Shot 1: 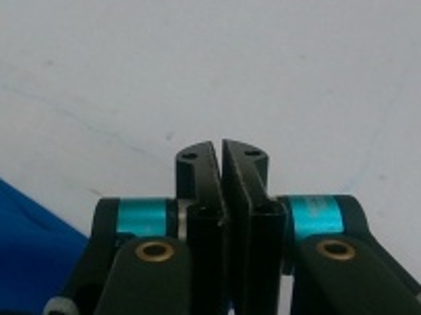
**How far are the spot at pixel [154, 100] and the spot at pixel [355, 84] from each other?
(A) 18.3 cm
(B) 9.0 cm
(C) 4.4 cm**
B

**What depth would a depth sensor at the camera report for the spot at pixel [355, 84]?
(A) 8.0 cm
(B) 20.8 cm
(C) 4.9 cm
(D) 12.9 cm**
B

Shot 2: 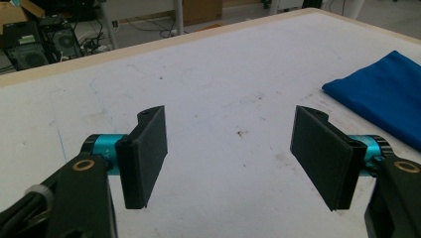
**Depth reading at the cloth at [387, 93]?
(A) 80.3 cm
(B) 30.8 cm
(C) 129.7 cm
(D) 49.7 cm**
B

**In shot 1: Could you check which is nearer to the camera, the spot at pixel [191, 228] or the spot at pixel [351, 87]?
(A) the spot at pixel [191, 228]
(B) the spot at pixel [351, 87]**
A

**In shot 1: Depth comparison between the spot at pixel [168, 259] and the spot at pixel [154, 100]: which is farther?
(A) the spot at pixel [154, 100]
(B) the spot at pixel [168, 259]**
A

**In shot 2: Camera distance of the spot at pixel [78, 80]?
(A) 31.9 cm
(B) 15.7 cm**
A

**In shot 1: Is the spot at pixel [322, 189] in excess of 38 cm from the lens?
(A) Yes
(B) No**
B

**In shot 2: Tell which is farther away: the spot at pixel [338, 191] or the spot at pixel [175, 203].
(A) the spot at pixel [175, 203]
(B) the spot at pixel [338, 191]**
A

